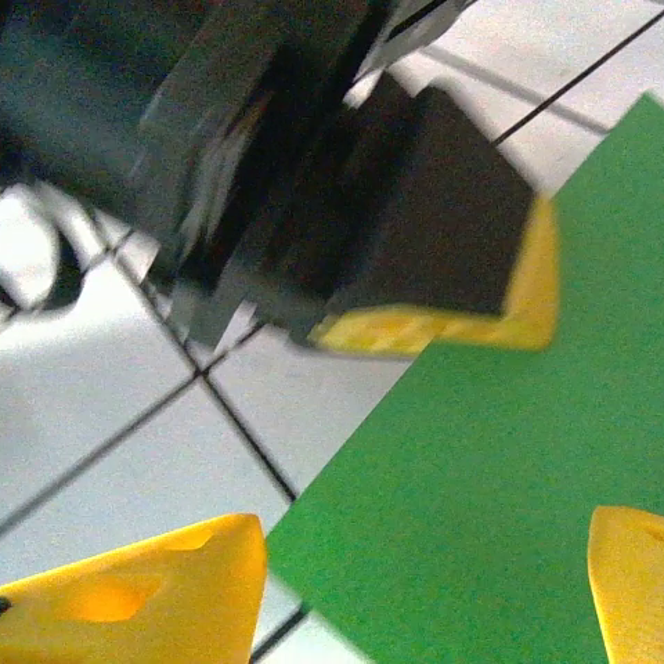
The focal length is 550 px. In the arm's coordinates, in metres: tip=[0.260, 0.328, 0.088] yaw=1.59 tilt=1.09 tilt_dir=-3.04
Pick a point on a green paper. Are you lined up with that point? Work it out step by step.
Green paper: at (436, 540)
Where the gripper would land, going straight down: (449, 582)
Gap right in the picture: about -0.002 m
Gap up in the picture: about 0.008 m
Picture right, in the arm's axes = (cos(yaw), sin(yaw)) = (cos(1.59), sin(1.59)) = (-0.019, 1.000)
Picture up, in the arm's axes = (-sin(yaw), cos(yaw)) = (-1.000, -0.019)
Move = gap right * picture right + gap up * picture up = -0.002 * (-0.019, 1.000) + 0.008 * (-1.000, -0.019) = (-0.008, -0.002) m
Target = tip + move = (0.260, 0.328) + (-0.008, -0.002) = (0.252, 0.326) m
Distance to move = sqrt((-0.008)^2 + (-0.002)^2) = 0.008 m
Lined up (within 0.02 m)? 0.008 < 0.02, so yes
